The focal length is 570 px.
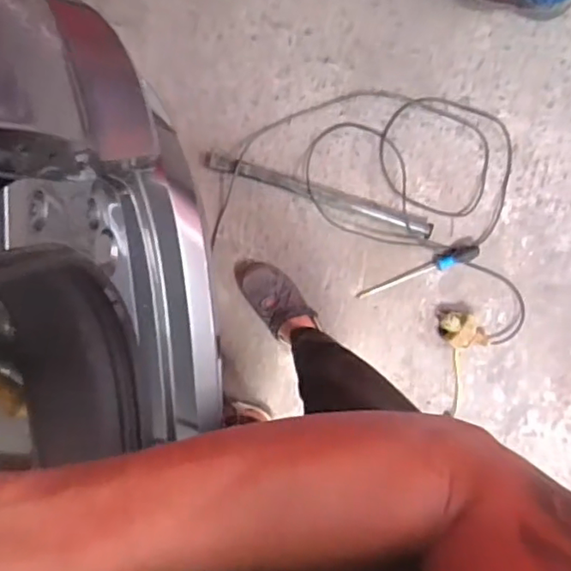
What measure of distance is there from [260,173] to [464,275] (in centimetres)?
52.2

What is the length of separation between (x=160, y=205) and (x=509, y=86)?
97.3 centimetres

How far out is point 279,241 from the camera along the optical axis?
1.296 meters

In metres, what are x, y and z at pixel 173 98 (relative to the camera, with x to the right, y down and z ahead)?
(-0.253, -0.424, 1.242)

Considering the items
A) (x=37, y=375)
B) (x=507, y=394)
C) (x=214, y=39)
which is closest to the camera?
(x=37, y=375)

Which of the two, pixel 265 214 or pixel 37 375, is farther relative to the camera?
pixel 265 214

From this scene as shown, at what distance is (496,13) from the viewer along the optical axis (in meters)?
1.287

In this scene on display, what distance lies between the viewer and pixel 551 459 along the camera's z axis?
4.741ft

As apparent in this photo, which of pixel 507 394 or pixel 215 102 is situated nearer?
pixel 215 102

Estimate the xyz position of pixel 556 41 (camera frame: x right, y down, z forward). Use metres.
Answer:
(0.611, -0.555, 1.299)

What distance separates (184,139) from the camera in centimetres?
125.0

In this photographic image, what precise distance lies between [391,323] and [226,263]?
402mm

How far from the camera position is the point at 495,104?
4.246 ft

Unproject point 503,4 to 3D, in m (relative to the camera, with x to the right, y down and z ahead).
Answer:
(0.474, -0.615, 1.239)

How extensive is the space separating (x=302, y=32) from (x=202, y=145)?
339 mm

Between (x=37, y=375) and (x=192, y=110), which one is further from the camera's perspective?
(x=192, y=110)

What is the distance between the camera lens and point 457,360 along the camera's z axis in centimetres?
135.2

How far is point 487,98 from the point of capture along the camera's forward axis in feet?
4.225

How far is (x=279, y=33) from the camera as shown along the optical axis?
124.1 cm

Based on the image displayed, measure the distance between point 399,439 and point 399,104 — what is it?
3.626ft

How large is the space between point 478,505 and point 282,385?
1044 mm

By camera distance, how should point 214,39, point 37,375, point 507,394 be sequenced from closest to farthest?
point 37,375
point 214,39
point 507,394

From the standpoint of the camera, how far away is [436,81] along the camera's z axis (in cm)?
126.6
